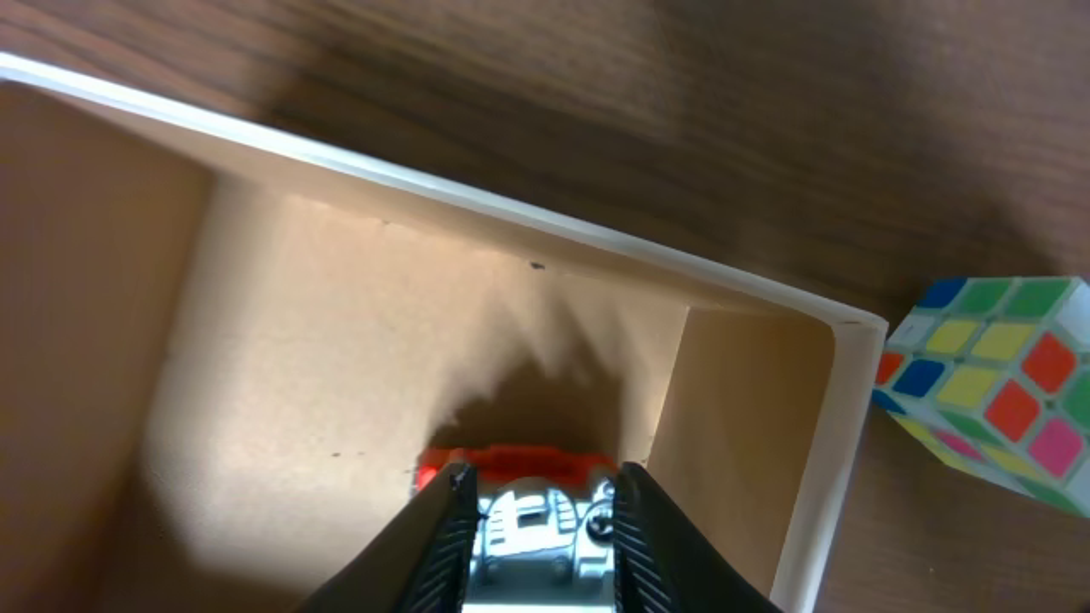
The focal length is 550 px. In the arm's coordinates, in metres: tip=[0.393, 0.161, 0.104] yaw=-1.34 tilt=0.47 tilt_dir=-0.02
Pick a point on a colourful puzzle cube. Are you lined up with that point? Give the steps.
Colourful puzzle cube: at (981, 389)
Spot straight below the gripper: (505, 405)
Gap right in the image ≈ 0.146 m
Gap up in the image ≈ 0.011 m
Image right, in the arm's axes = (cos(yaw), sin(yaw)) = (cos(-1.34), sin(-1.34)) = (0.229, -0.973)
Image up, in the arm's axes = (-sin(yaw), cos(yaw)) = (0.973, 0.229)
Move = gap right × image right + gap up × image up = 0.146 × (0.229, -0.973) + 0.011 × (0.973, 0.229) = (0.044, -0.140) m
Target = tip + move = (0.393, 0.161) + (0.044, -0.140) = (0.437, 0.021) m
Length of the move = √(0.044² + (-0.140)²) = 0.147 m
Lined up (within 0.02 m)? 0.147 ≥ 0.02, so no
